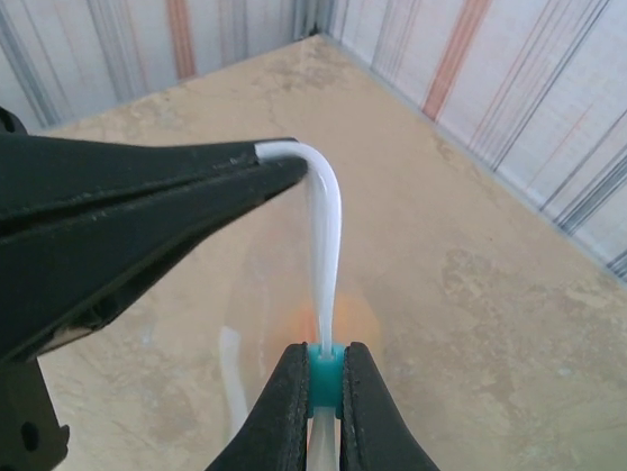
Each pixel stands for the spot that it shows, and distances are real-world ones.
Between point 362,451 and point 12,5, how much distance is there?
0.662m

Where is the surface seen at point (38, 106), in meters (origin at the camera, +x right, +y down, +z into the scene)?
(-0.393, -0.185, 0.626)

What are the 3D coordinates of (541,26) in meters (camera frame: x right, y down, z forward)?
(0.269, -0.247, 0.507)

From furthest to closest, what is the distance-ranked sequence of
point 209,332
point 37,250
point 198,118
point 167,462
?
point 198,118
point 209,332
point 167,462
point 37,250

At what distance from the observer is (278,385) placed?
3.09 inches

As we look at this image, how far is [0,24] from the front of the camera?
1.724ft

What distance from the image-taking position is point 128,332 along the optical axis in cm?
45.1

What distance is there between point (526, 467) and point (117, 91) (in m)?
0.724

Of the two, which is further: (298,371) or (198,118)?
(198,118)

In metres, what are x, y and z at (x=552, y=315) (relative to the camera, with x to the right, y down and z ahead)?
(0.278, 0.093, 0.513)

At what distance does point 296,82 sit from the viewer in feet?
2.289

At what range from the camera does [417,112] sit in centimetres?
71.1

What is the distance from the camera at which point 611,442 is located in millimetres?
441

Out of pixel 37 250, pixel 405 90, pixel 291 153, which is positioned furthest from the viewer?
pixel 405 90

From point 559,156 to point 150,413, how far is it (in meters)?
0.561

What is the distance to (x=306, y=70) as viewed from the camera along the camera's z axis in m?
0.718

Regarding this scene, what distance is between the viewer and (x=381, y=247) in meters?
0.539

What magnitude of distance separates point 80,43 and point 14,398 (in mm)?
638

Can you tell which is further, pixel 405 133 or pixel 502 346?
pixel 405 133

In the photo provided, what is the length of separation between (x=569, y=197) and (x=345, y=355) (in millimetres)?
599

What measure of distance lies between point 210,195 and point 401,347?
0.414 metres

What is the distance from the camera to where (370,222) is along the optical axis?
560mm

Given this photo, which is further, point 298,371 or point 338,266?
point 338,266
